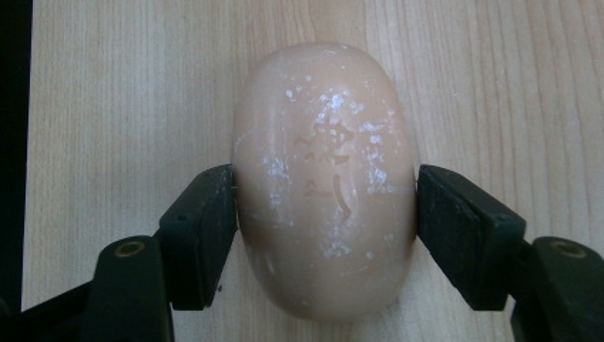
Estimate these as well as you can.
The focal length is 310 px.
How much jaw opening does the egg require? It's about 4.9 cm across.
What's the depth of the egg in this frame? 7.8 cm.
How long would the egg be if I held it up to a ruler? Looks like 7.5 cm.
